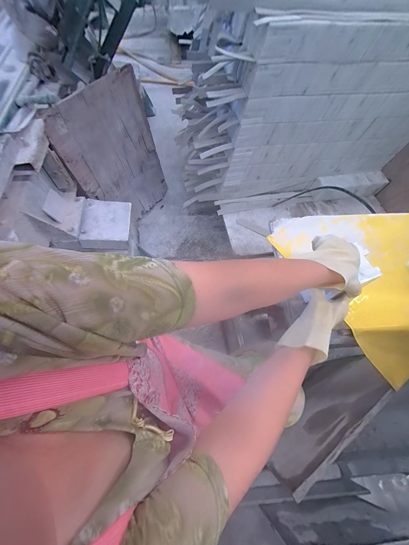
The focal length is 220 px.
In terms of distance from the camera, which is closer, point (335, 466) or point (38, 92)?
point (335, 466)

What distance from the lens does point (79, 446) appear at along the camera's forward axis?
172mm

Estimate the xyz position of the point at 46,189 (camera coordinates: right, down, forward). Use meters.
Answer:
(-0.697, -0.367, 0.973)

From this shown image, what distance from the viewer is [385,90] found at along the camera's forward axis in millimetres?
975

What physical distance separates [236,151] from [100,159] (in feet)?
2.35

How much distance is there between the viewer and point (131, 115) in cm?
118.7

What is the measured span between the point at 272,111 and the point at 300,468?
1.28 m

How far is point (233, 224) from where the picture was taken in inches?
50.93

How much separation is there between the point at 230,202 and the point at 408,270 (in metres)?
0.99

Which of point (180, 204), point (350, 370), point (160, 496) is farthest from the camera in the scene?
point (180, 204)

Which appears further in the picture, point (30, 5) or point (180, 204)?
point (180, 204)

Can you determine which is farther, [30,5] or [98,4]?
[98,4]

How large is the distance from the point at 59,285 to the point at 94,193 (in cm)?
126.1

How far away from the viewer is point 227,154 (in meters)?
1.18

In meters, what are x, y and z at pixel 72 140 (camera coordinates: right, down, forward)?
(-0.600, -0.600, 1.004)

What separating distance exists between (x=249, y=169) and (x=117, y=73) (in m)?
0.78

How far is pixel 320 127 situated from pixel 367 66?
24.5 centimetres

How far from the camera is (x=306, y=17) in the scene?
744 millimetres

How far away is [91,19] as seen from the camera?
115.3cm

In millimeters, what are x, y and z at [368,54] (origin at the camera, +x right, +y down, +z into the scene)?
(628, -834, 843)

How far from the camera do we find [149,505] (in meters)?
0.19

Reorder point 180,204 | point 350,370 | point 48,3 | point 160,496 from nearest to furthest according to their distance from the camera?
1. point 160,496
2. point 350,370
3. point 48,3
4. point 180,204

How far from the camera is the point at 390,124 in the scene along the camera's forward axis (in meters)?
1.13
